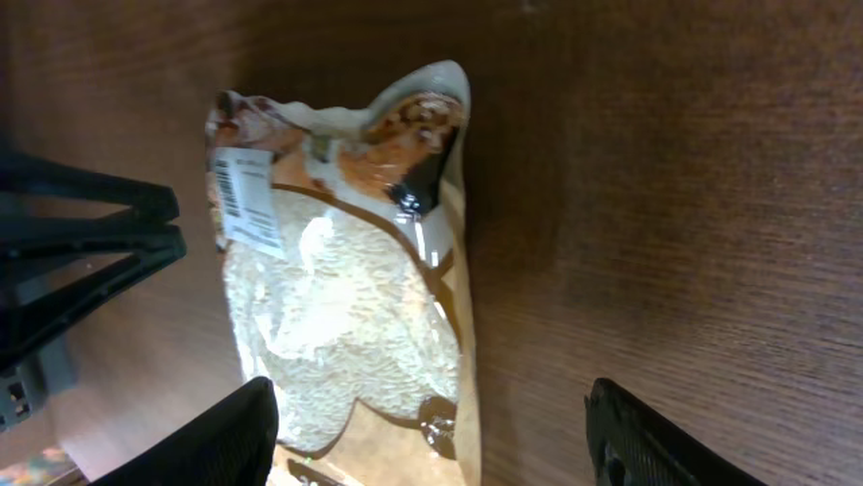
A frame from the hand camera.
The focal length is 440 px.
From the middle of the image, which direction, left or right, should a sideways sweep go so that it meets the white printed label at (237, 164) on its way to the border?
left
If each half of the frame held a separate inventory, which half's inventory, left or right, would contain the white printed label at (237, 164)?
left
